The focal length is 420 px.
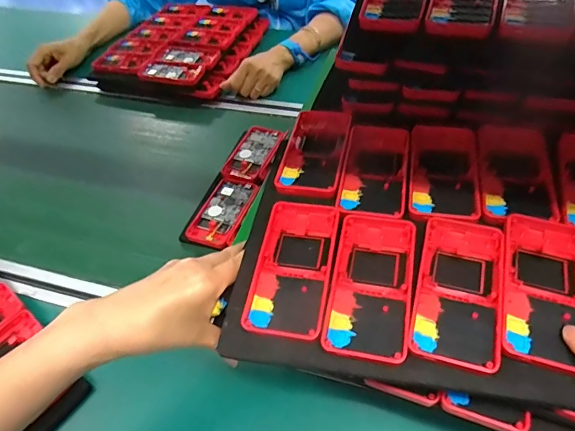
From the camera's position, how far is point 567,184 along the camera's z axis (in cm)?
37.7

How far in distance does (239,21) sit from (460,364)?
3.121 ft

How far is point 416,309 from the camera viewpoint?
315 millimetres

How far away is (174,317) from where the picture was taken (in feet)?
1.084

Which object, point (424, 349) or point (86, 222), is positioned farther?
point (86, 222)

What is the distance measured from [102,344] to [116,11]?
1.027 metres

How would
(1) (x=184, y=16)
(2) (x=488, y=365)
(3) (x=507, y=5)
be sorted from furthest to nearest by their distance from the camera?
(1) (x=184, y=16) > (3) (x=507, y=5) > (2) (x=488, y=365)

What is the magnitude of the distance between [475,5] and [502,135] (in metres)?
0.132

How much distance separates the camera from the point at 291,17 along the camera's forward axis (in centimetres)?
114.0

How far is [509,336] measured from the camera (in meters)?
0.293

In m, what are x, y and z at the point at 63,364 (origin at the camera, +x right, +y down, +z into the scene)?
(-0.155, 0.104, 0.294)

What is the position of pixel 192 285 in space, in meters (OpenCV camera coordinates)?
(-0.076, 0.057, 0.338)

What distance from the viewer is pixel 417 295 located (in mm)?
320

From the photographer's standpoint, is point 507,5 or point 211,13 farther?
point 211,13

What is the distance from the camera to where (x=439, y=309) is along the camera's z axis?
316 mm

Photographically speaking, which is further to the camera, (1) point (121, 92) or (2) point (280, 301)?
(1) point (121, 92)

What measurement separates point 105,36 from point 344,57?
0.839 meters

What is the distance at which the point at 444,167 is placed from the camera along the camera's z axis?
0.418 m

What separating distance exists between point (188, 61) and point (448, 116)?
2.004 feet

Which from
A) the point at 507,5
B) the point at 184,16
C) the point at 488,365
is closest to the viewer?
the point at 488,365

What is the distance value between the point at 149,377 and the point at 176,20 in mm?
879

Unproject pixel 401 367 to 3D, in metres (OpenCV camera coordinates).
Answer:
(0.083, 0.110, 0.301)

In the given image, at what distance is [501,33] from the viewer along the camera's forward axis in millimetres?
380
